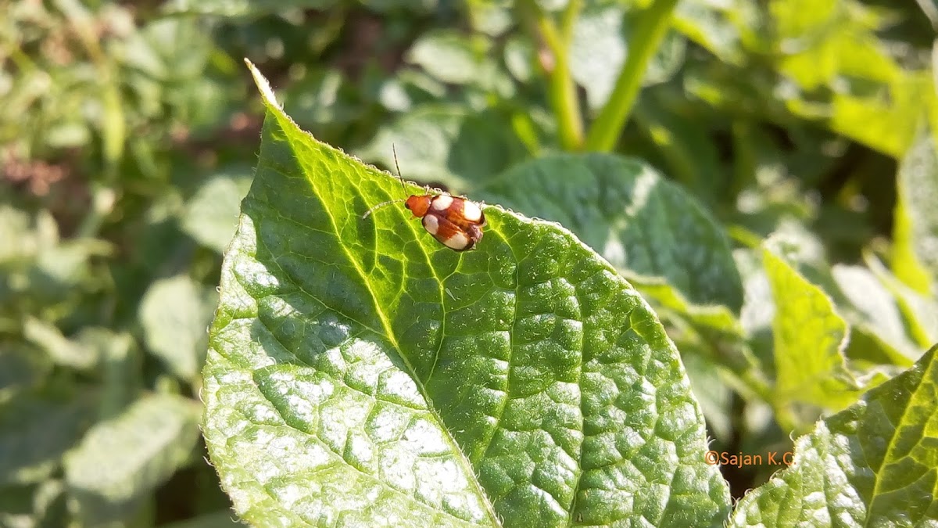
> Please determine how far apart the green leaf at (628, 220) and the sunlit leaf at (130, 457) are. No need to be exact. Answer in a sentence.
A straight line from the green leaf at (628, 220) to the sunlit leaf at (130, 457) would be 10 cm long.
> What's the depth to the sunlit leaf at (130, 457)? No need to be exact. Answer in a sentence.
The estimated depth of the sunlit leaf at (130, 457) from the camera is 18 cm.
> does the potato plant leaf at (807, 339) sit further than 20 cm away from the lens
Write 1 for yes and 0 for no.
0
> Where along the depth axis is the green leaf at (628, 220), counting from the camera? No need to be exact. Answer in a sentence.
The estimated depth of the green leaf at (628, 220) from the camera is 14 cm.
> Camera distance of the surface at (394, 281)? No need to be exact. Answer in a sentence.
The camera is separated from the surface at (394, 281) by 10 cm.
